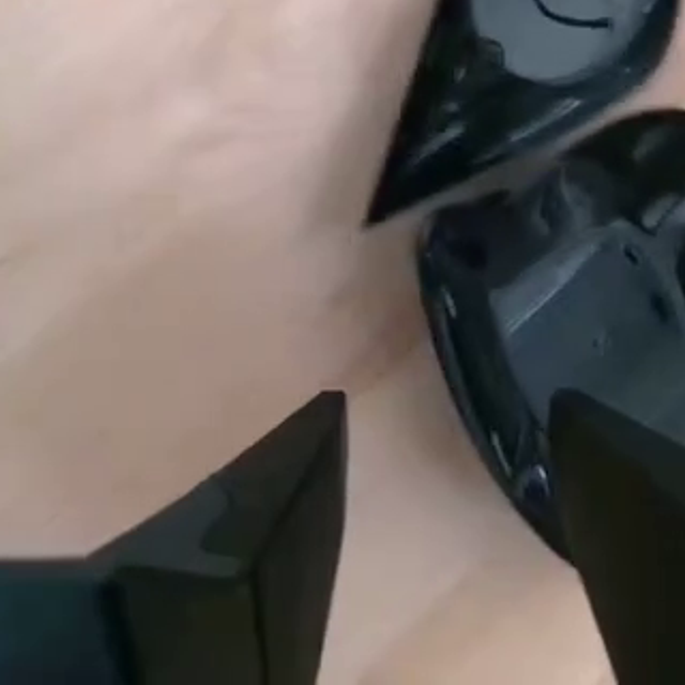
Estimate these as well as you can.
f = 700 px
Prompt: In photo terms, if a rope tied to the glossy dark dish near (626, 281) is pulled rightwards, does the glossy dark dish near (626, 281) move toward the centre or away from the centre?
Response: away from the centre

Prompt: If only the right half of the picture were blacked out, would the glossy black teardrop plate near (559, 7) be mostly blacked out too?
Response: yes

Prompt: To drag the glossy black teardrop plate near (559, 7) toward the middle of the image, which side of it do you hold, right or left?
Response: left

